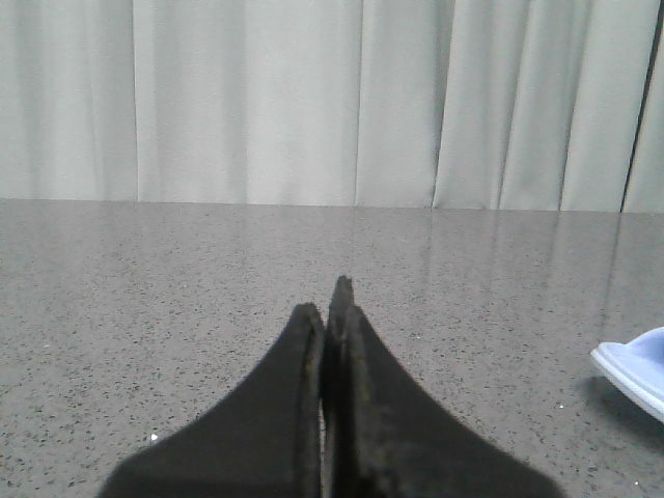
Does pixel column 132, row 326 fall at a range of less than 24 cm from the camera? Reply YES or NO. NO
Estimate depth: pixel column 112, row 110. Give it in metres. Around 0.708 m.
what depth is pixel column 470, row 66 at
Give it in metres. Maybe 0.708 m.
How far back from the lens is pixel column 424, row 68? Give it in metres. 0.712 m.
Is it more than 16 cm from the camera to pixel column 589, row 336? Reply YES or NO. YES
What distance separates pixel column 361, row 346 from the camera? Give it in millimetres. Approximately 98 mm.
